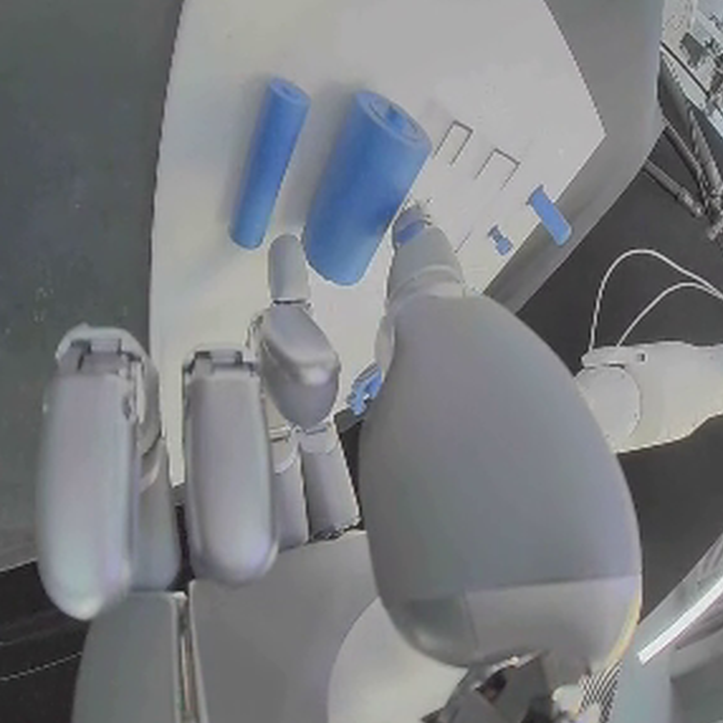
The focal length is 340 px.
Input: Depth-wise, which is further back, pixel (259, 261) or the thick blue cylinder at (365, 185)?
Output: Pixel (259, 261).
